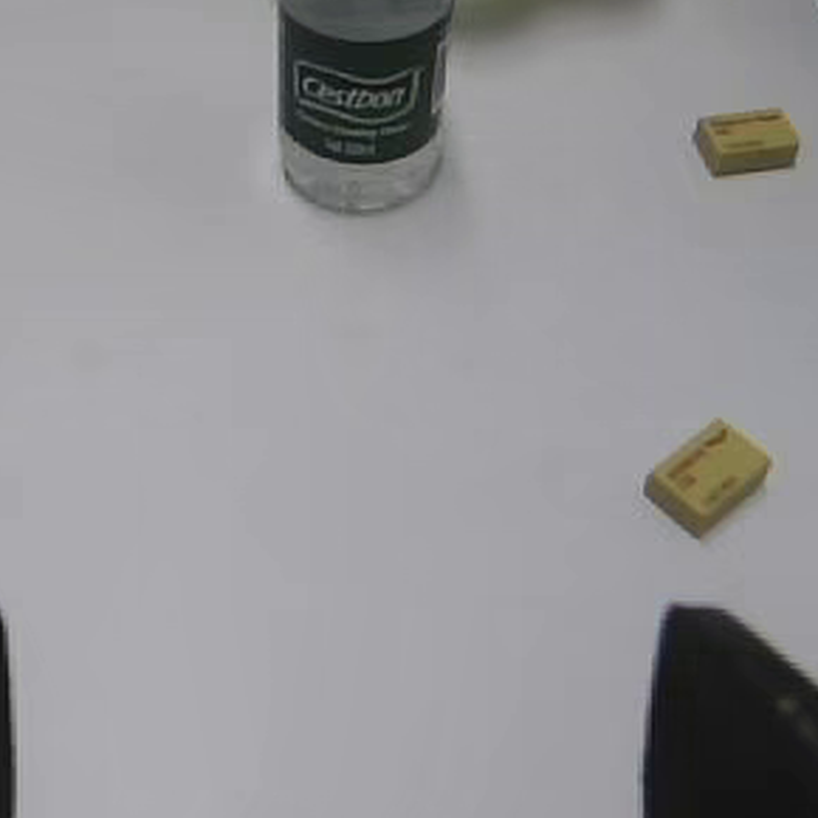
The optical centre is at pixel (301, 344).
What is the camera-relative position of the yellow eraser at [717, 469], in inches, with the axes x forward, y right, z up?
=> [15.5, 4.7, -1.5]
